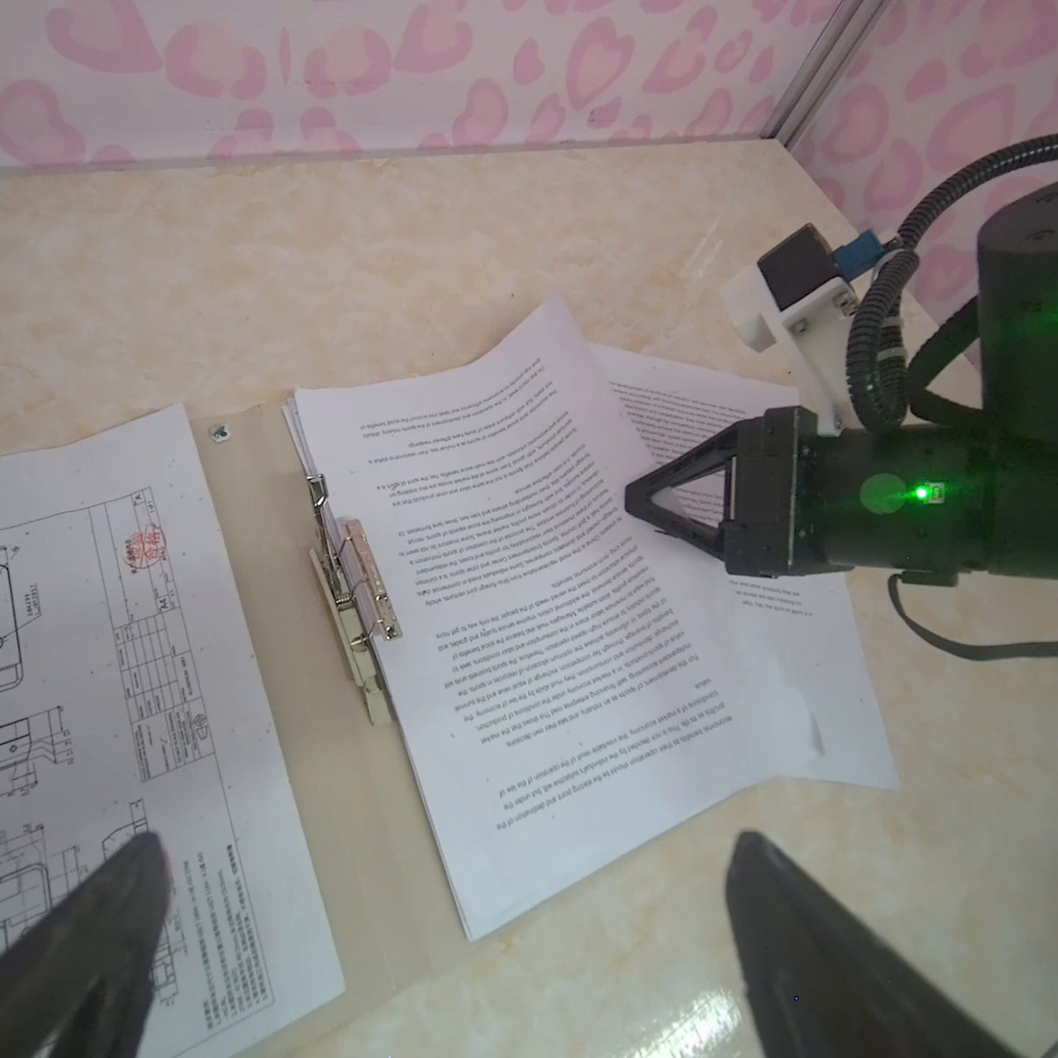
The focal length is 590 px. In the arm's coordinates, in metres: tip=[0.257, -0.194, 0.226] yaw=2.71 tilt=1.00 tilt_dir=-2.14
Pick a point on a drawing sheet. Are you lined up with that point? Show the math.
Drawing sheet: at (8, 703)
Spot straight below the gripper: (343, 887)
Gap right in the image ≈ -0.164 m
Gap up in the image ≈ 0.074 m
Image right, in the arm's axes = (cos(yaw), sin(yaw)) = (cos(2.71), sin(2.71)) = (-0.908, 0.418)
Image up, in the arm's axes = (-sin(yaw), cos(yaw)) = (-0.418, -0.908)
Move = gap right × image right + gap up × image up = -0.164 × (-0.908, 0.418) + 0.074 × (-0.418, -0.908) = (0.118, -0.136) m
New position = tip + move = (0.257, -0.194) + (0.118, -0.136) = (0.375, -0.330) m
Distance to move = √(0.118² + (-0.136)²) = 0.180 m
Lined up (within 0.02 m)? 0.180 ≥ 0.02, so no
